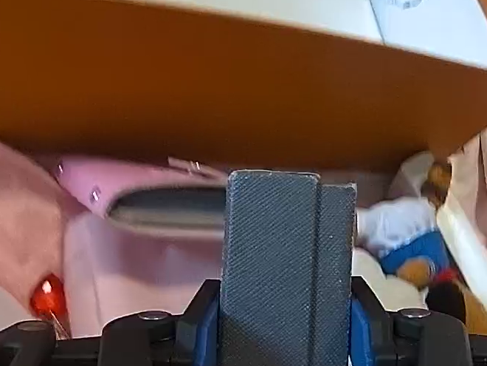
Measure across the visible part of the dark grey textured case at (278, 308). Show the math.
Real size ~ 3.1 cm
Endpoints: (219, 306), (349, 311)
Size in the image = sqrt((349 - 219)**2 + (311 - 306)**2) = 130 px
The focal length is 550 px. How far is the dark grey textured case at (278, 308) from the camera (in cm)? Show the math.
Depth = focal length * real size / size in the image = 550 * 3.1 / 130 = 13.1 cm
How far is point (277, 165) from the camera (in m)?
0.325
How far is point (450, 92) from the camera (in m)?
0.295
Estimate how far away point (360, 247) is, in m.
0.303
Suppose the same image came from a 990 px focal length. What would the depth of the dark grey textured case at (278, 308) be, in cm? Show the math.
Depth = focal length * real size / size in the image = 990 * 3.1 / 130 = 23.6 cm
